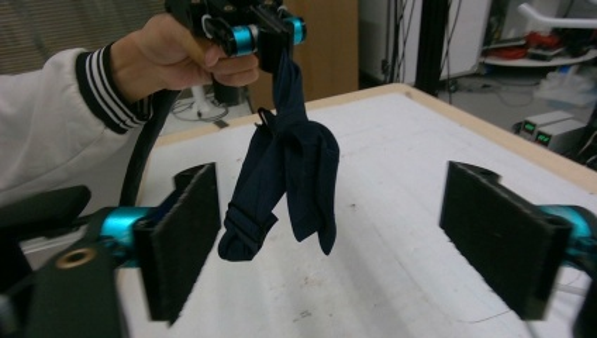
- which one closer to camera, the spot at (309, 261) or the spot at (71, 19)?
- The spot at (309, 261)
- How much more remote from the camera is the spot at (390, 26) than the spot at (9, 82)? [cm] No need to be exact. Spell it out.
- One hundred seventy-two centimetres
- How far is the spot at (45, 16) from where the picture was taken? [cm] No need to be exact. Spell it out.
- Two hundred sixteen centimetres
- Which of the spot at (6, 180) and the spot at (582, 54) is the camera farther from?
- The spot at (582, 54)
